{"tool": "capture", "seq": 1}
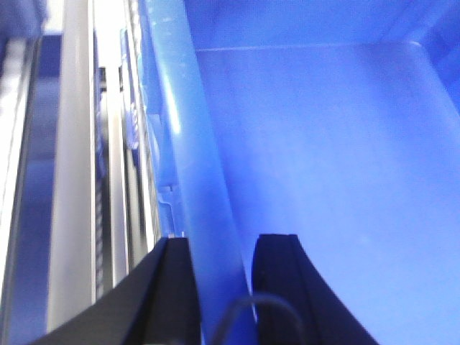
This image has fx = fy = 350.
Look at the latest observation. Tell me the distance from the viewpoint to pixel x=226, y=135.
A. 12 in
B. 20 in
A.
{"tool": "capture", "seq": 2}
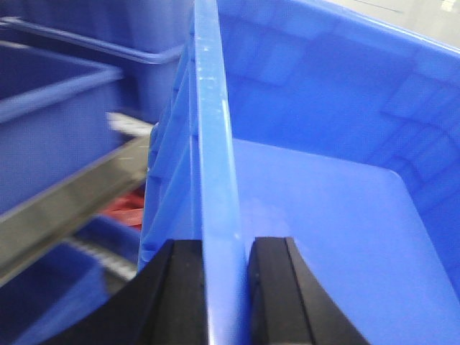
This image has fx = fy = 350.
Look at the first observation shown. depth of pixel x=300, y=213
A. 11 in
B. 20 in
A.
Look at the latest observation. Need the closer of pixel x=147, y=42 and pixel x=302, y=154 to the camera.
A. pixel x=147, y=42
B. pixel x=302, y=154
B.
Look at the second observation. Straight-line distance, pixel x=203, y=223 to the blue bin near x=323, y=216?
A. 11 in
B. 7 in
A.
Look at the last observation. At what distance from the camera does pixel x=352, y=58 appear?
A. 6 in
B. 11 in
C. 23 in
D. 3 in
B.
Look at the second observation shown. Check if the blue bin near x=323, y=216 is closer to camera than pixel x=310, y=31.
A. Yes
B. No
B.
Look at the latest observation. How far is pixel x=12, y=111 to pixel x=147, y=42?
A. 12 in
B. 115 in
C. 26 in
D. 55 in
A.
